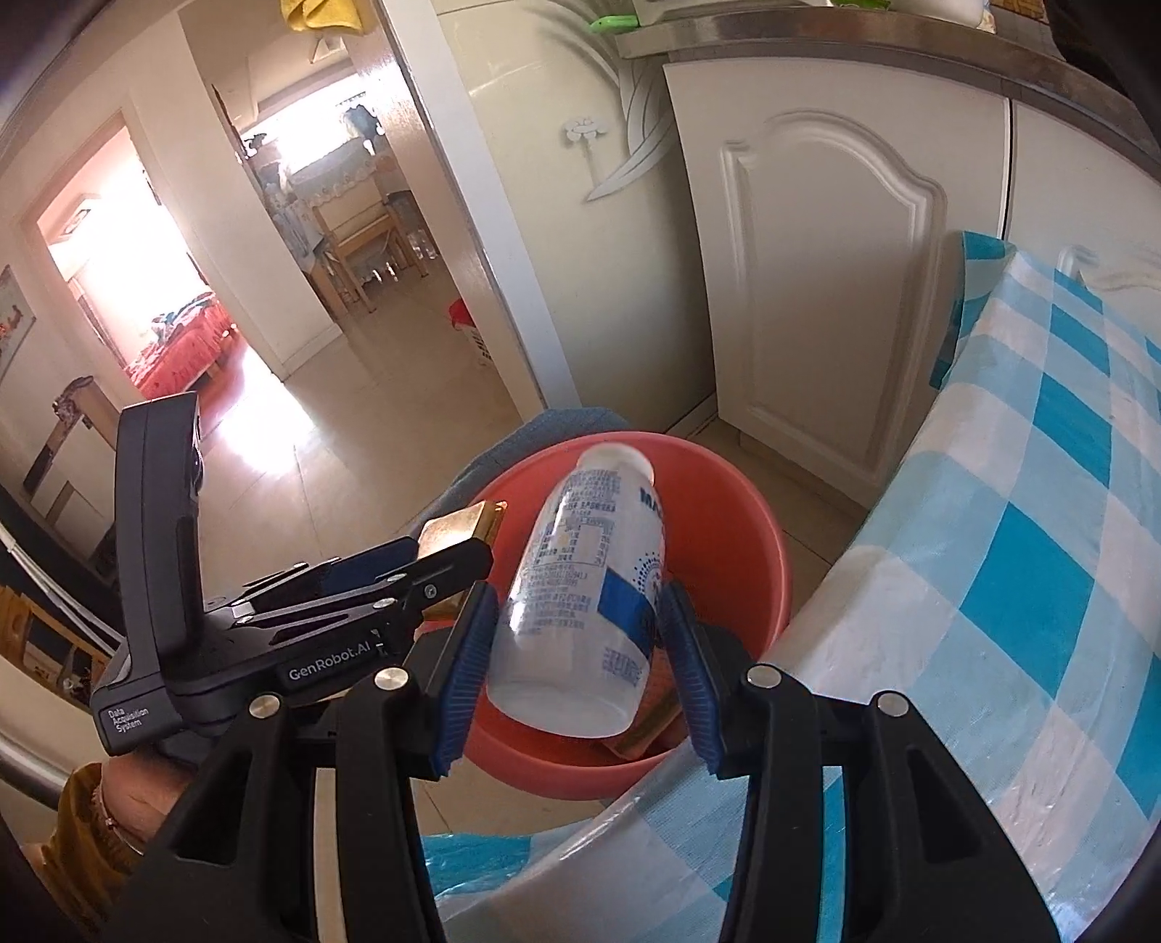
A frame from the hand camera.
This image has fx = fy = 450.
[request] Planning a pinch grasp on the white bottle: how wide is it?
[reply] It's about 3.7 centimetres across.
